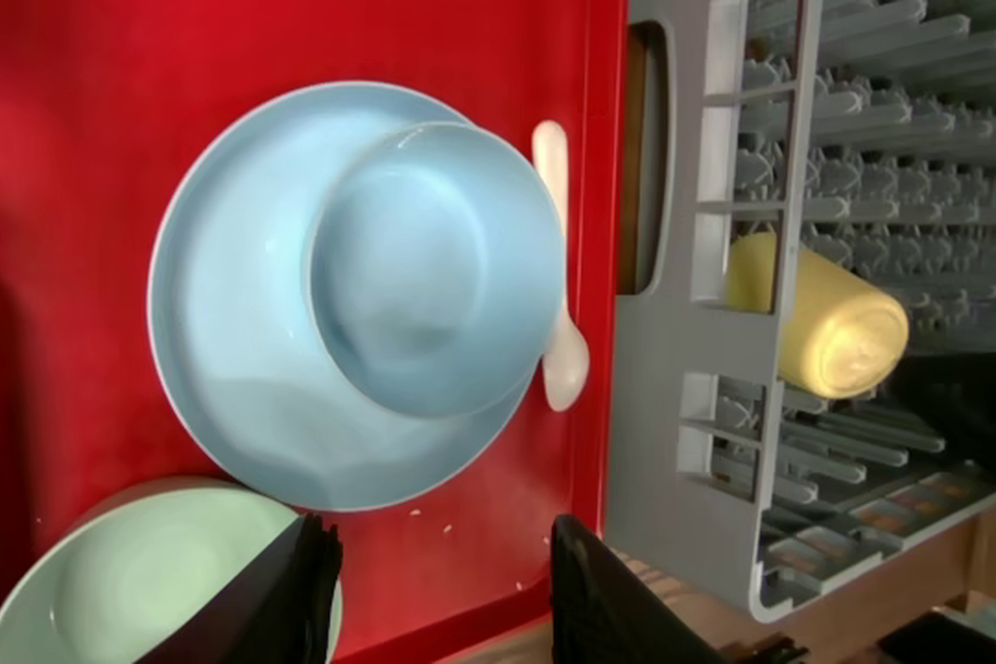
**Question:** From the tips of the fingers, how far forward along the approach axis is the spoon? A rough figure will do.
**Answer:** 22 centimeters

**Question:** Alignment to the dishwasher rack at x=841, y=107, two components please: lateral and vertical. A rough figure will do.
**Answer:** right 20 centimeters; up 4 centimeters

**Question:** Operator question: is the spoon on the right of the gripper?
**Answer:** yep

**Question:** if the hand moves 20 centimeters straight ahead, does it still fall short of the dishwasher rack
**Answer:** yep

